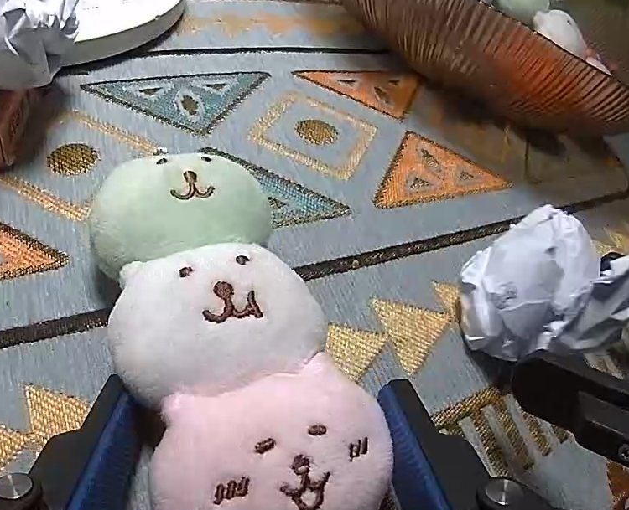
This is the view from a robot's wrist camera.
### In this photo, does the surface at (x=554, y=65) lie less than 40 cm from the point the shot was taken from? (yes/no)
yes

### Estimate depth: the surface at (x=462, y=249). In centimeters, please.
Roughly 19.8 cm from the viewpoint.

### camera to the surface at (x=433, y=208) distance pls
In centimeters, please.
Its depth is about 20.7 cm.

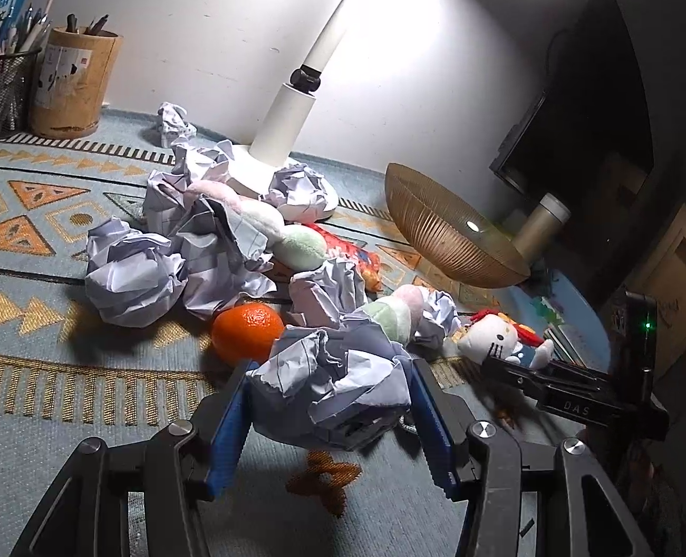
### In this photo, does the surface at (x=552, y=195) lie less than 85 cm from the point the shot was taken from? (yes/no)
yes

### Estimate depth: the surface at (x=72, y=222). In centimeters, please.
Roughly 17.1 cm from the viewpoint.

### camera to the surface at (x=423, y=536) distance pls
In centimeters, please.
Its depth is about 13.4 cm.

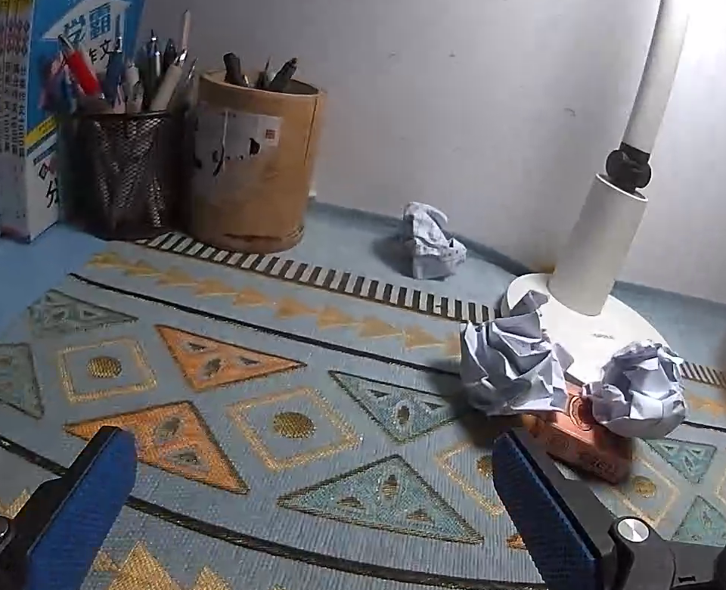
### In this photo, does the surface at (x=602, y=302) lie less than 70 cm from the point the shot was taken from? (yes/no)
yes

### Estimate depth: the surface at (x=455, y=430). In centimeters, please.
Roughly 22.8 cm from the viewpoint.

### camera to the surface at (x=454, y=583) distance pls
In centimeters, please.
Its depth is about 15.4 cm.

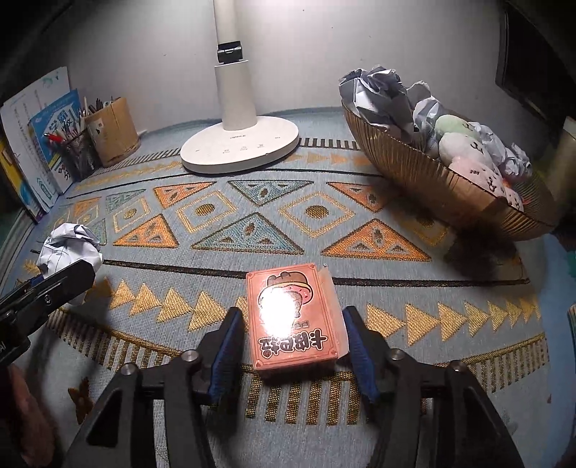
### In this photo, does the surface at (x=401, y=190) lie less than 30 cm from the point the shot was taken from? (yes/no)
yes

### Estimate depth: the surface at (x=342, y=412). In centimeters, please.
Roughly 9.3 cm from the viewpoint.

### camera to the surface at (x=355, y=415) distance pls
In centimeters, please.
Its depth is about 9.1 cm.

